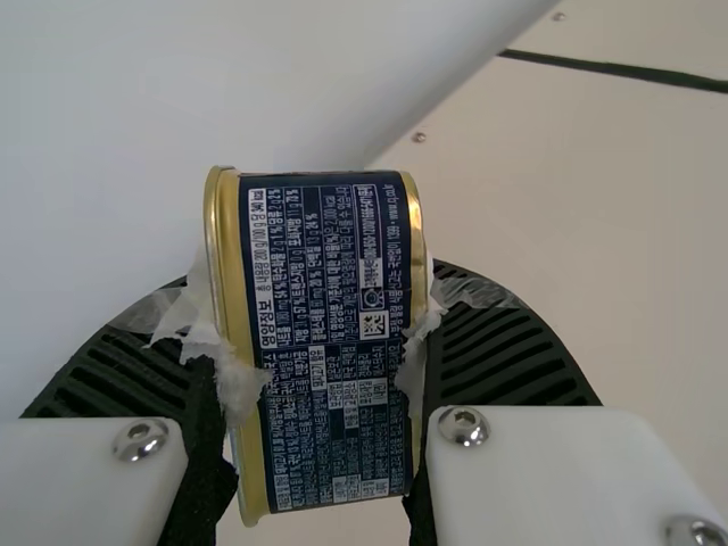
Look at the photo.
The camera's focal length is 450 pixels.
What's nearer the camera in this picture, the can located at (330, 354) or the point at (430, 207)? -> the can located at (330, 354)
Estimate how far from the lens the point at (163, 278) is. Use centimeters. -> 38.0 centimeters
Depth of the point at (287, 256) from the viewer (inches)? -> 3.8 inches
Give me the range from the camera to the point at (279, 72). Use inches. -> 14.6 inches
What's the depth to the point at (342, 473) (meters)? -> 0.109 meters
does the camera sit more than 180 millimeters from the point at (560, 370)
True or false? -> false
